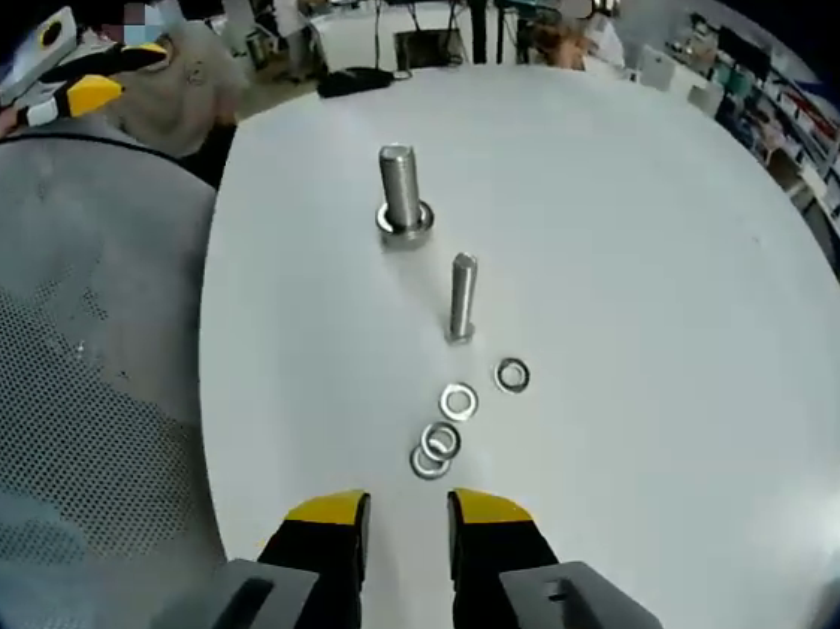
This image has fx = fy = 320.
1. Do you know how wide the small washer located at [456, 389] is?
About 0.019 meters across.
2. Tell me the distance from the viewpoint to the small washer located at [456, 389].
Estimated at 0.157 meters.
